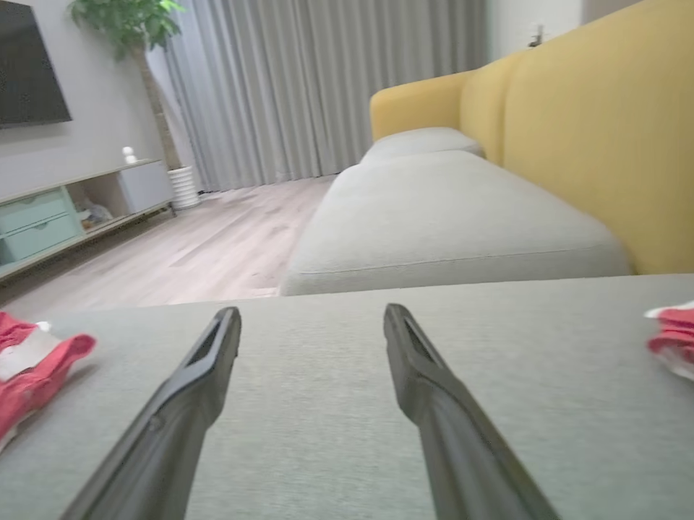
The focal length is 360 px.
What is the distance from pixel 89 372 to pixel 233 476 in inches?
8.84

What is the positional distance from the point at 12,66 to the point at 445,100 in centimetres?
268.8

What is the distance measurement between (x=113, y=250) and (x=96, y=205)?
405 millimetres

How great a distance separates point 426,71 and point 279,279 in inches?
105.33

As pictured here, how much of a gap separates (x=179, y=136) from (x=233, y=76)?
81.4 centimetres

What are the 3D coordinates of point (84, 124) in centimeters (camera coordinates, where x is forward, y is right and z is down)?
(248.8, -193.6, -101.0)

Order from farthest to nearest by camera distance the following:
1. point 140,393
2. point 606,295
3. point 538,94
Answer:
point 538,94, point 606,295, point 140,393

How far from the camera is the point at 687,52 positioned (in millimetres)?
484

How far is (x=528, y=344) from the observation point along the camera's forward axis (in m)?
0.287

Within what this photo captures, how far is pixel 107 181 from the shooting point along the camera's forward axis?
240.0 cm

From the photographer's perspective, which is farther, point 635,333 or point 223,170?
point 223,170

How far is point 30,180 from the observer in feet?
6.773

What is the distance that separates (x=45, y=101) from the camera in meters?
2.117

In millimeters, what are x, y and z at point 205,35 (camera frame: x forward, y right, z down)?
(3355, -1328, -2118)

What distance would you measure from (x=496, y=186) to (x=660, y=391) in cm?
65.9

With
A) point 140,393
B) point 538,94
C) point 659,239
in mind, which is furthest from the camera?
point 538,94

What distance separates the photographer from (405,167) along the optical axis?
46.84 inches

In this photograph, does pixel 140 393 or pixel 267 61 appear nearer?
pixel 140 393

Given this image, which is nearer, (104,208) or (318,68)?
(104,208)

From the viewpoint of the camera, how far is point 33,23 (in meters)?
2.062

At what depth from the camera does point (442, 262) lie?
0.581 metres

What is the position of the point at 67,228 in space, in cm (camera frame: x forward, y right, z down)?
(194.2, -164.6, -19.3)

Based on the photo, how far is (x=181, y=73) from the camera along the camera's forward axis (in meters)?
3.498
